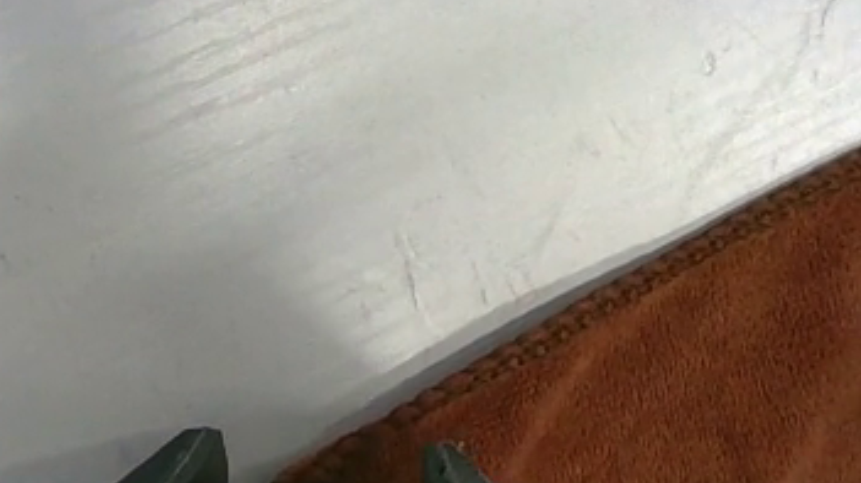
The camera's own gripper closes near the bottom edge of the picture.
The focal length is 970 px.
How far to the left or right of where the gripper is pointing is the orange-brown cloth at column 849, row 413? Right by 10.0 cm
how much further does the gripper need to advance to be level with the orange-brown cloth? 2.6 cm
